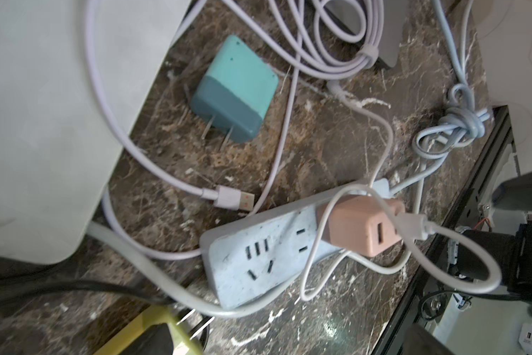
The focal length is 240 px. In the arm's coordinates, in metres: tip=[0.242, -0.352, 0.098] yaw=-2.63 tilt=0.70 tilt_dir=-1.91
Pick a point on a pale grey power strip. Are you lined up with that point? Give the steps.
Pale grey power strip: pixel (256, 251)
Going straight down, the gripper lands at: (233, 289)
Gap right in the picture ≈ 0.014 m
Gap up in the picture ≈ 0.019 m
Picture right, in the arm's axes = (cos(yaw), sin(yaw)) = (cos(-2.63), sin(-2.63)) = (-0.872, -0.490)
Picture up, in the arm's axes = (-sin(yaw), cos(yaw)) = (0.490, -0.872)
Move = gap right * picture right + gap up * picture up = 0.014 * (-0.872, -0.490) + 0.019 * (0.490, -0.872) = (-0.003, -0.023) m
Goal = tip + move = (0.242, -0.352) + (-0.003, -0.023) = (0.239, -0.375) m
Length of the move = sqrt((-0.003)^2 + (-0.023)^2) = 0.023 m
Lined up (within 0.02 m)? 0.023 >= 0.02, so no
